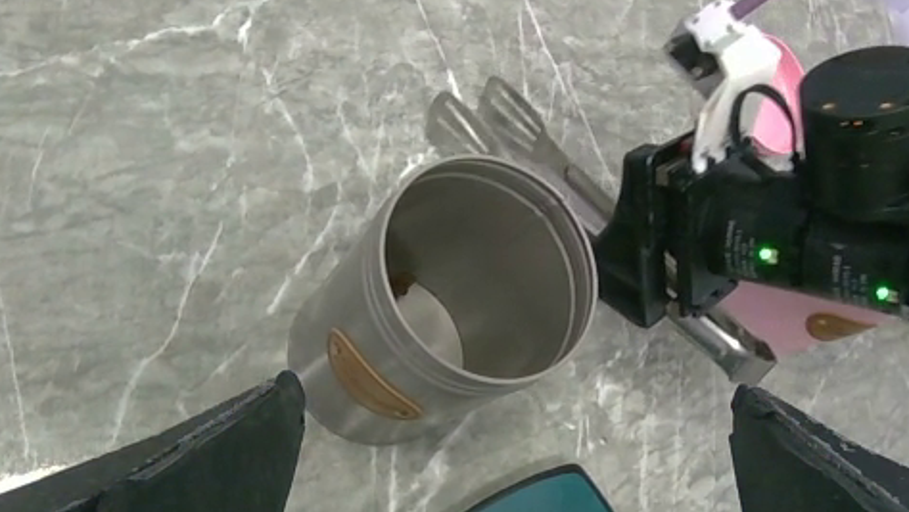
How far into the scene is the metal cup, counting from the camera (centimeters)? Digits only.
43.5
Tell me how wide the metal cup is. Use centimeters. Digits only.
8.8
